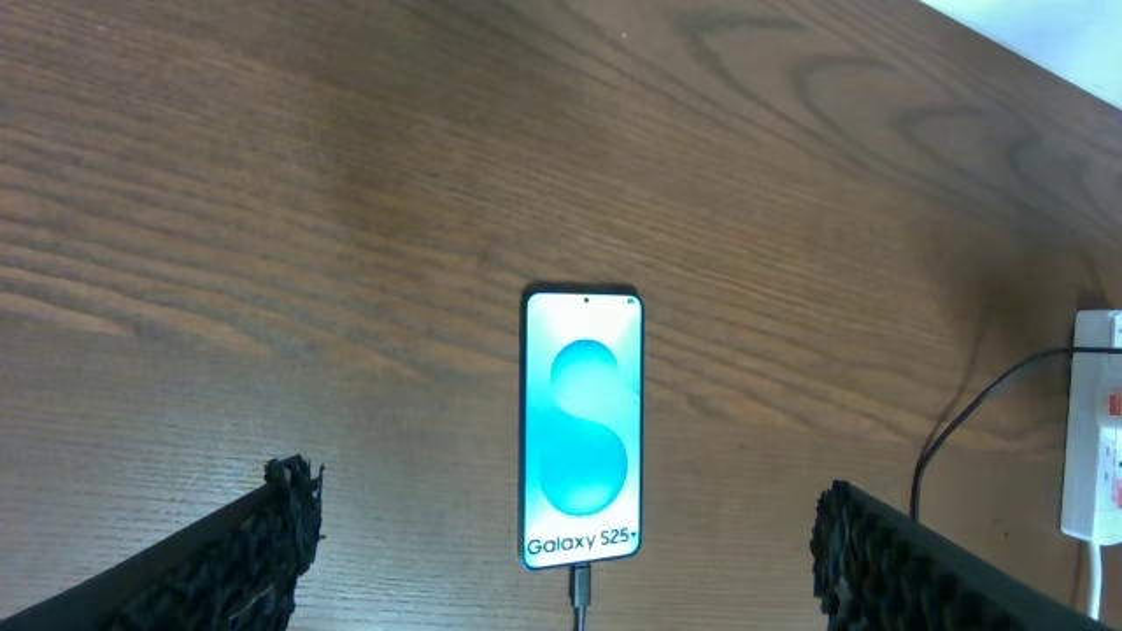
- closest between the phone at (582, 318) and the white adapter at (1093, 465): the phone
